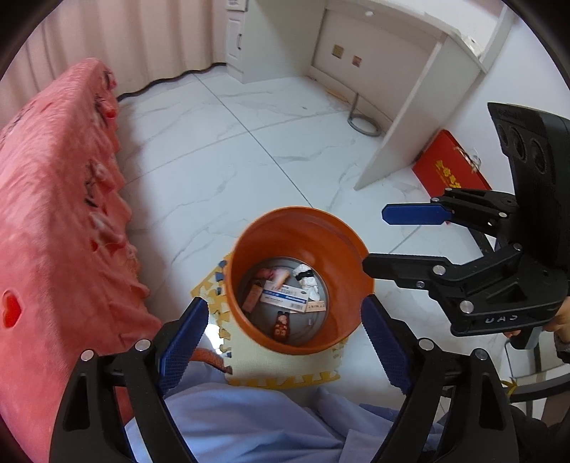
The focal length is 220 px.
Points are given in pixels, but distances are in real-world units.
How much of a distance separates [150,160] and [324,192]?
761 millimetres

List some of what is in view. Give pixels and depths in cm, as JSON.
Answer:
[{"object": "white-and-blue box", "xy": [285, 296], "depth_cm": 53.6}, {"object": "white desk", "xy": [420, 93], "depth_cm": 41.3}, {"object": "orange bin", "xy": [342, 256], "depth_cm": 42.3}, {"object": "yellow foam mat", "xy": [281, 370], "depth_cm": 49.0}, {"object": "small dark red packet", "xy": [281, 326], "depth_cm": 49.8}]

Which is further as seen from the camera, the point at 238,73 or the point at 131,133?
the point at 238,73

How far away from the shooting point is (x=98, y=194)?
14.55 inches

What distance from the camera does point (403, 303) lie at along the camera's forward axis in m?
0.674

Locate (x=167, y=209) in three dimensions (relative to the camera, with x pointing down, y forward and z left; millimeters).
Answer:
(-126, 703, 413)

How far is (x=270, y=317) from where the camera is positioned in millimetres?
511

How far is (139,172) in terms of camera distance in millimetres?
750

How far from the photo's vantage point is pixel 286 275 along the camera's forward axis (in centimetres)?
55.6

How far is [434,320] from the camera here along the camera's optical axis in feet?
2.161

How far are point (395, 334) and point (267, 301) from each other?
46.6cm

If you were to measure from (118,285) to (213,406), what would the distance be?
29.8cm

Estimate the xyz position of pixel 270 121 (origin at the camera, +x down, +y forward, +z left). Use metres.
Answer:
(-0.615, 0.968, 0.064)

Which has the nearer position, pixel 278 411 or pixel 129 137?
pixel 278 411

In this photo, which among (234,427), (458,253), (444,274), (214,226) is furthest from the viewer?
(458,253)

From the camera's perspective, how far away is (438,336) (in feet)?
2.086

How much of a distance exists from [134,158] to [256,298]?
852 millimetres

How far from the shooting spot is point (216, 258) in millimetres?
660
